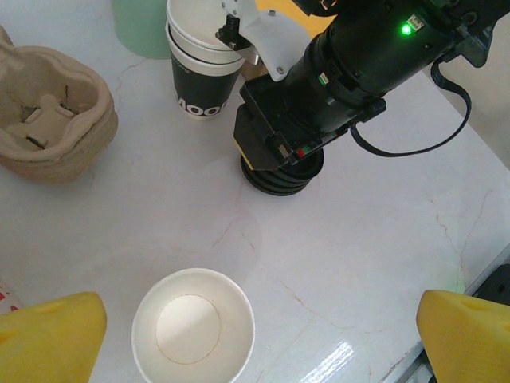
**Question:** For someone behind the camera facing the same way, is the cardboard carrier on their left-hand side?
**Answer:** yes

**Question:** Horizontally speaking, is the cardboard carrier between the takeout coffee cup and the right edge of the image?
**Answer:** no

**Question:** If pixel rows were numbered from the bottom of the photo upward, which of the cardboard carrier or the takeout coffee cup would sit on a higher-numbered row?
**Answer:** the cardboard carrier

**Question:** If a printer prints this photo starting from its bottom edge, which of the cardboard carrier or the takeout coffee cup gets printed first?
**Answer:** the takeout coffee cup

